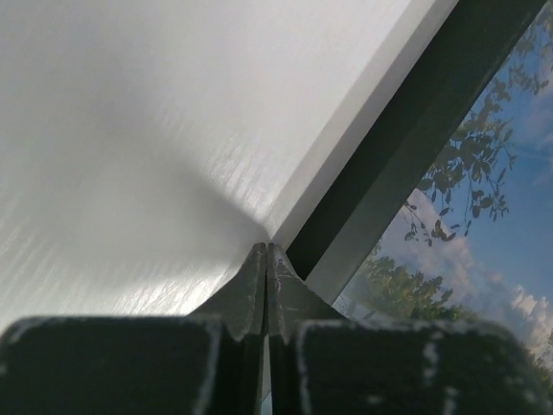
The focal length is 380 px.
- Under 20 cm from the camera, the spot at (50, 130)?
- yes
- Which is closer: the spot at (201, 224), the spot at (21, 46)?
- The spot at (21, 46) is nearer the lens.
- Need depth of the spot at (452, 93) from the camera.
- 14.8 cm or so.
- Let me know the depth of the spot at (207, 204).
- About 13.2 cm.
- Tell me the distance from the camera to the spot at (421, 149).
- Approximately 15.0 cm.
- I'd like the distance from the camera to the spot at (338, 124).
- Somewhere near 14.4 cm.
